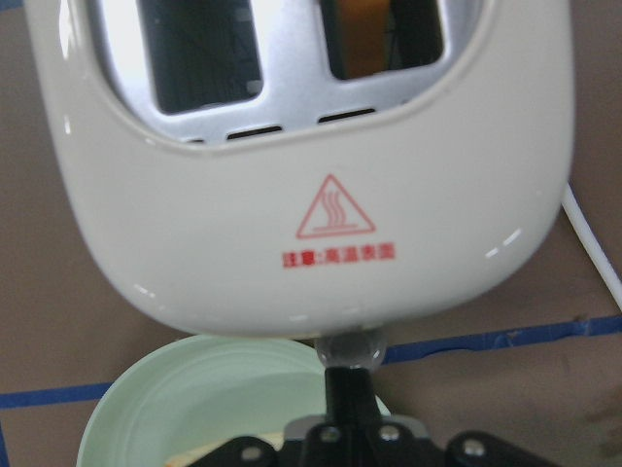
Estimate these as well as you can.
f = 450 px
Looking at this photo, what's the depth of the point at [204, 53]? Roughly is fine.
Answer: 5 inches
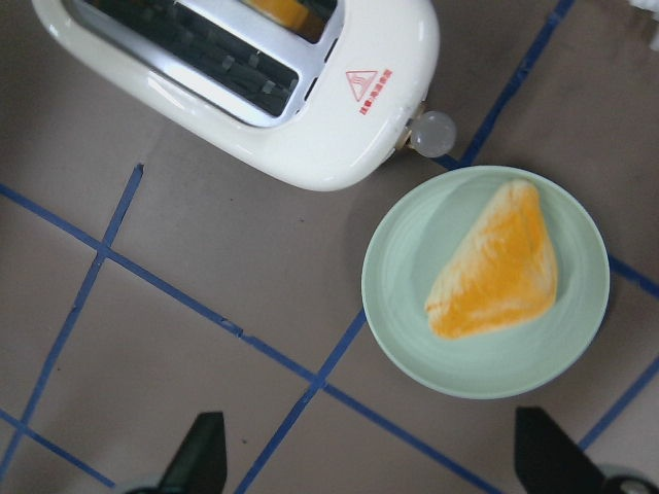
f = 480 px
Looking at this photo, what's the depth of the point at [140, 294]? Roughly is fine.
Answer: 18 inches
